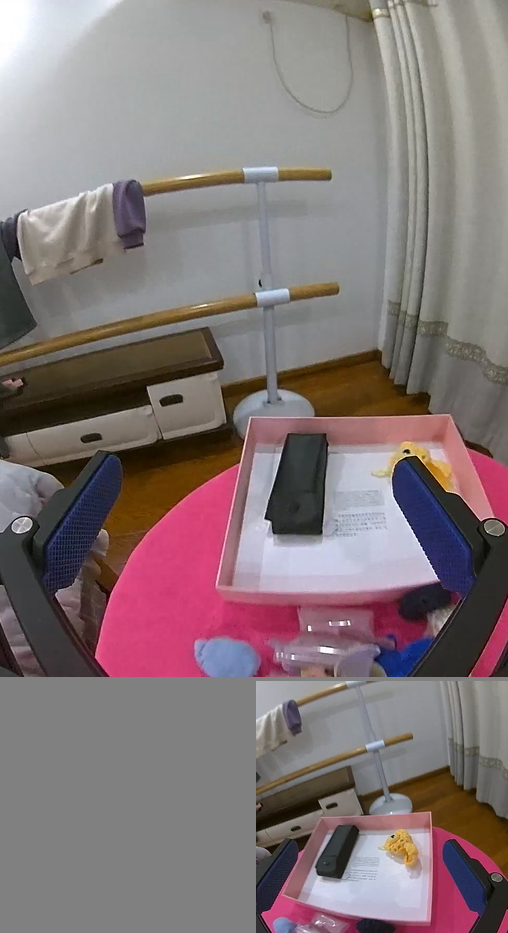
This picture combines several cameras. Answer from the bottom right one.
Prompt: From this photo, how wide is the black pouch at (337, 853) (m)?
Response: 0.06

